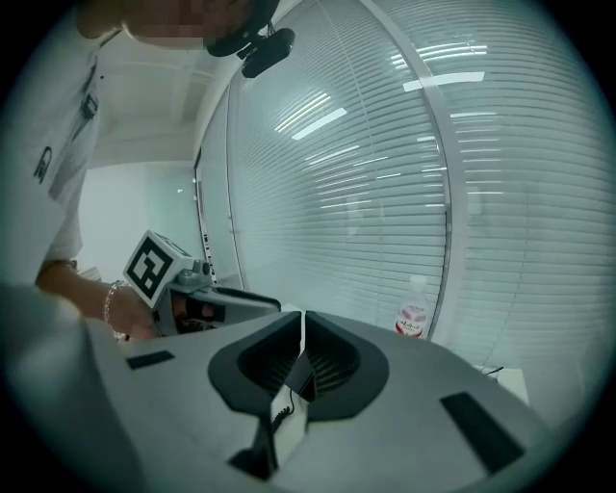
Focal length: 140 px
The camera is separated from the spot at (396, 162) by 264 mm.
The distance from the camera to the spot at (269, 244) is 625 mm.
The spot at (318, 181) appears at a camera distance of 408 mm.
